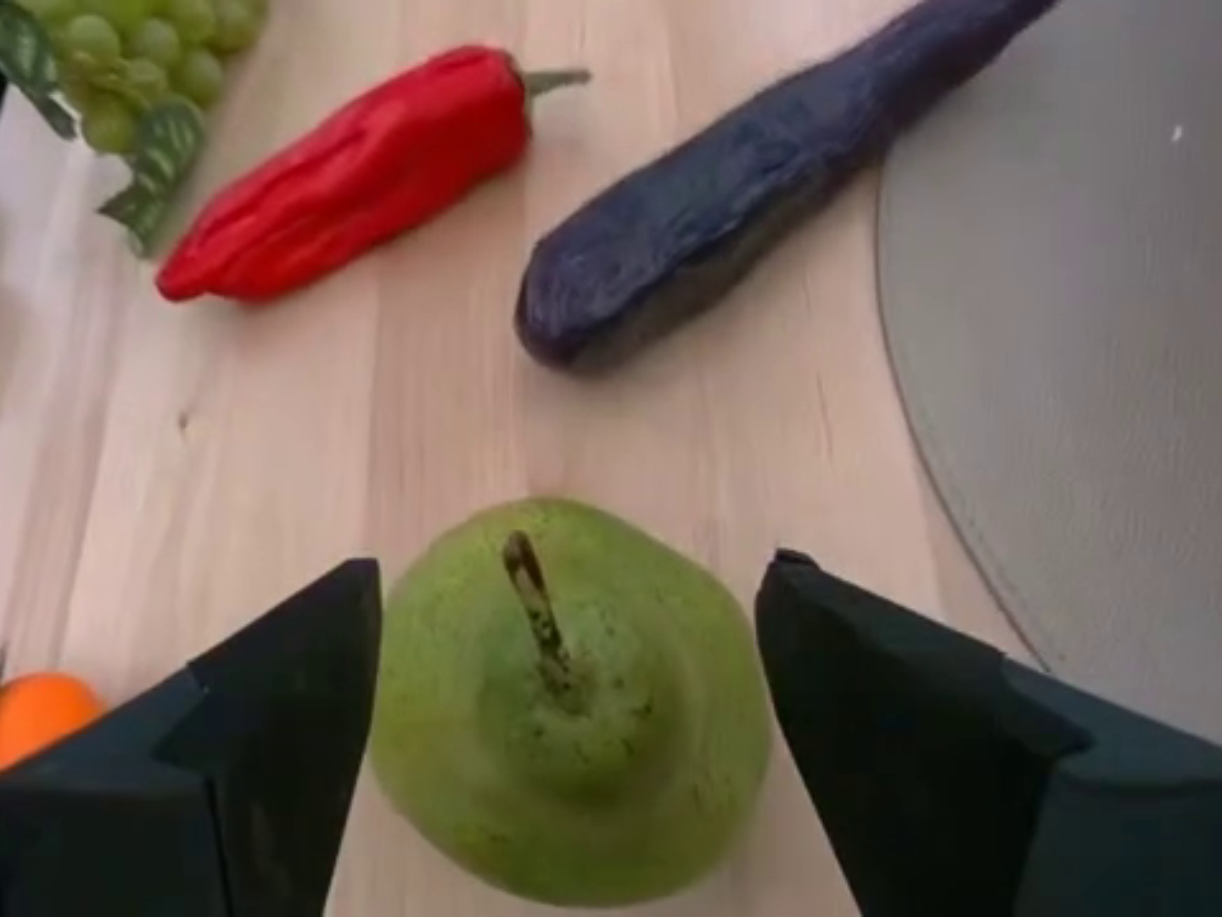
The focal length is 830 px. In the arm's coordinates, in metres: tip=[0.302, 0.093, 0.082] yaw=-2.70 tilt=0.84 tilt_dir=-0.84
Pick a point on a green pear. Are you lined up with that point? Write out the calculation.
Green pear: pixel (561, 673)
Where the gripper would land if lowered vertically: (586, 603)
Gap right in the picture ≈ -0.002 m
Gap up in the picture ≈ -0.010 m
Picture right, in the arm's axes = (cos(yaw), sin(yaw)) = (cos(-2.70), sin(-2.70)) = (-0.904, -0.427)
Picture up, in the arm's axes = (-sin(yaw), cos(yaw)) = (0.427, -0.904)
Move = gap right × picture right + gap up × picture up = -0.002 × (-0.904, -0.427) + (-0.010) × (0.427, -0.904) = (-0.002, 0.010) m
New position = tip + move = (0.302, 0.093) + (-0.002, 0.010) = (0.300, 0.103) m
Distance to move = √((-0.002)² + 0.010²) = 0.010 m
Lined up (within 0.02 m)? 0.010 < 0.02, so yes
